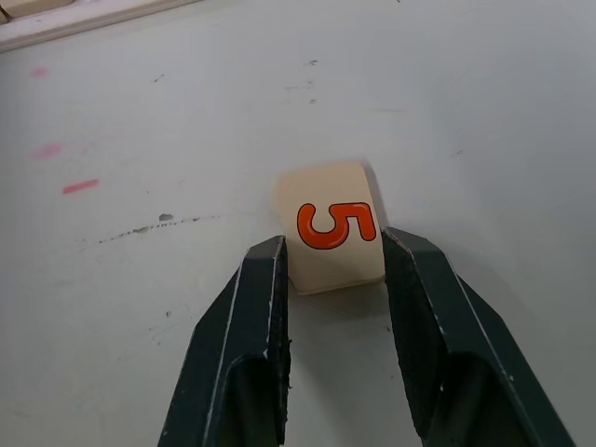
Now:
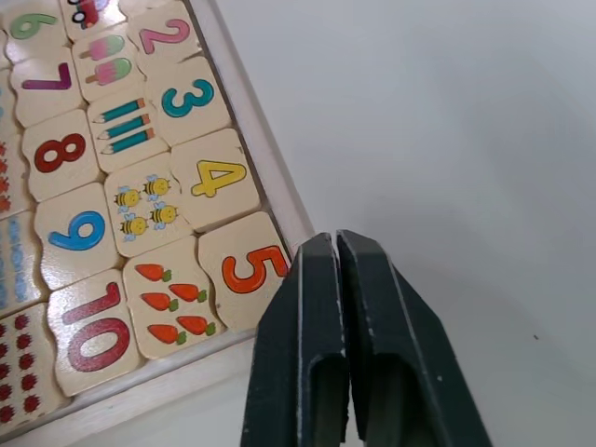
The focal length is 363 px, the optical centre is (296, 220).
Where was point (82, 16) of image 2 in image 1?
out of view
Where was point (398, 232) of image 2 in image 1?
out of view
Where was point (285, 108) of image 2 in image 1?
out of view
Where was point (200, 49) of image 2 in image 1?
out of view
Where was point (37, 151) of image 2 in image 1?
out of view
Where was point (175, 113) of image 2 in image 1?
out of view
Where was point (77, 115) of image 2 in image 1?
out of view
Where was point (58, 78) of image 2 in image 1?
out of view
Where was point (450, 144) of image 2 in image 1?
out of view
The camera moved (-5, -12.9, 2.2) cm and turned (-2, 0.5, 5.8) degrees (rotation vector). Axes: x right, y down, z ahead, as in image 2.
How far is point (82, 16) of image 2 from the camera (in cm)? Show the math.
In image 1: out of view, so can't triangulate
Estimated depth: about 16.3 cm
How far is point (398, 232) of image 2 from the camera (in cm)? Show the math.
In image 1: out of view, so can't triangulate
Estimated depth: about 12.3 cm
